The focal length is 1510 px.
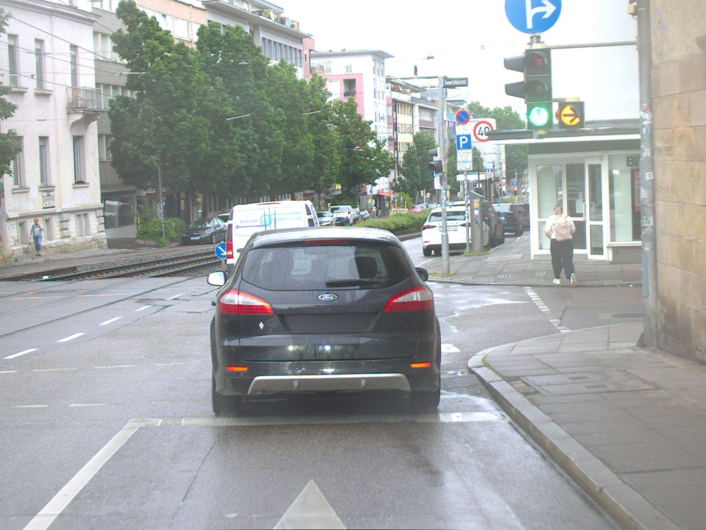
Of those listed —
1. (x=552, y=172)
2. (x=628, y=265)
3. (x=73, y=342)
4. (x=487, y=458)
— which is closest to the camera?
(x=487, y=458)

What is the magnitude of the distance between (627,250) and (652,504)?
969 inches

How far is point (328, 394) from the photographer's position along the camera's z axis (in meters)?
10.9

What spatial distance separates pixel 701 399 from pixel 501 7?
17.7 ft

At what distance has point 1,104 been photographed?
57.9 meters

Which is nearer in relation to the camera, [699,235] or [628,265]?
[699,235]

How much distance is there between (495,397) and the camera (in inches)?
503

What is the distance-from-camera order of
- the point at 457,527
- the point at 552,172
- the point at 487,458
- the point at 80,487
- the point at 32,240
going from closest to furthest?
the point at 457,527, the point at 80,487, the point at 487,458, the point at 552,172, the point at 32,240

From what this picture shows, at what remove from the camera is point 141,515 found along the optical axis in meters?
7.97

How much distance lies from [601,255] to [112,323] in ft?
38.6

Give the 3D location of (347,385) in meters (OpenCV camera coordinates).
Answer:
(-0.04, 0.86, 10.81)

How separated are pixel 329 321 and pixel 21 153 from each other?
4742 cm

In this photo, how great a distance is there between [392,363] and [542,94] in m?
22.7

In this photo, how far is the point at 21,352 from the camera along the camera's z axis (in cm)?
1972

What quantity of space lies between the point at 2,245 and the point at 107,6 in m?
21.1

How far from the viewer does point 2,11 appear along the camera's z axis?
182 feet

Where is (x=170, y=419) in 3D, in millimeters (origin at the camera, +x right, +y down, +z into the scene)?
(-1442, 1214, 11971)

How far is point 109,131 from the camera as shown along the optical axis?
74.0 m

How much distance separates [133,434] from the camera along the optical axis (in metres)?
11.2

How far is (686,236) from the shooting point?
14.4 m

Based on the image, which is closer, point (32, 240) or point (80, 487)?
point (80, 487)

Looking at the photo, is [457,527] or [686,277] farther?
[686,277]

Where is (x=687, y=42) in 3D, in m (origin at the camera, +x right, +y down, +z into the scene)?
(3.10, -2.04, 14.05)
